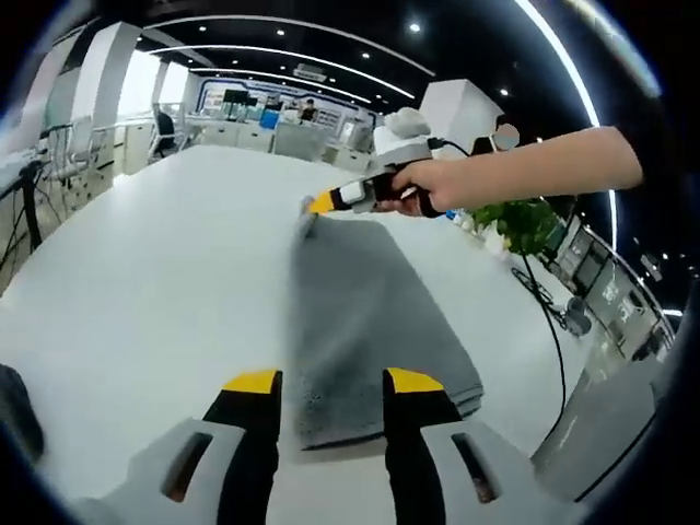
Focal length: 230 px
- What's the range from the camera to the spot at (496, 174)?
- About 0.176 meters
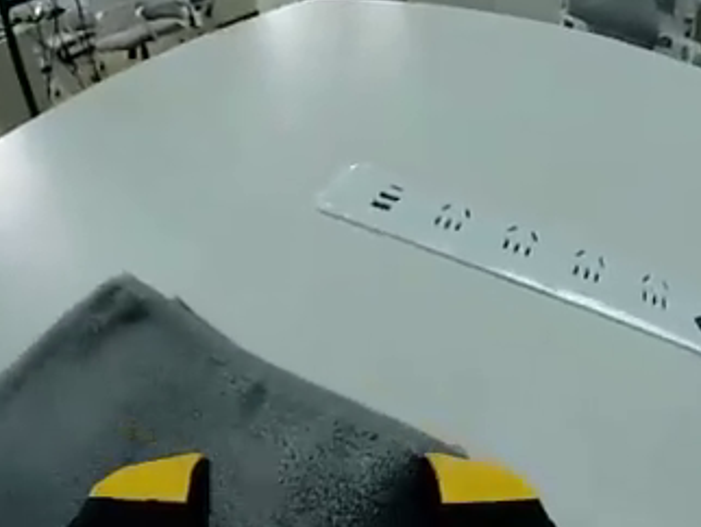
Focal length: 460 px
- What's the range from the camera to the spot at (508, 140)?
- About 0.335 meters
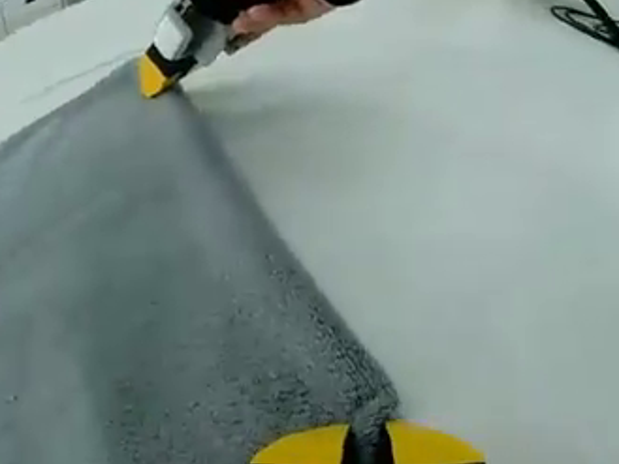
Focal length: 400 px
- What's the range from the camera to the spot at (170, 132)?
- About 0.232 meters
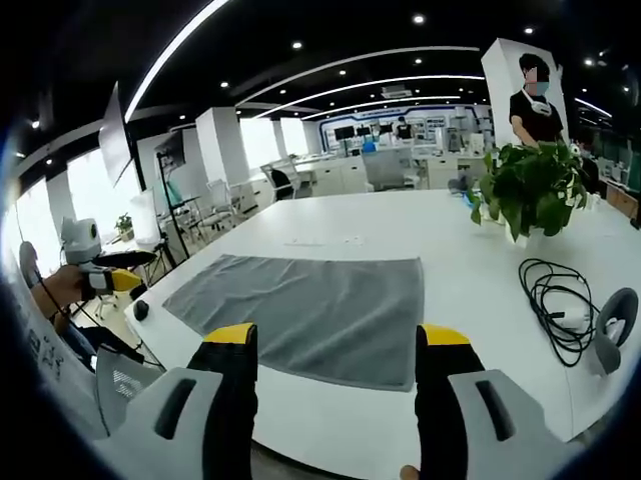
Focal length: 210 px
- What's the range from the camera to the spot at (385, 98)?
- About 5.374 meters
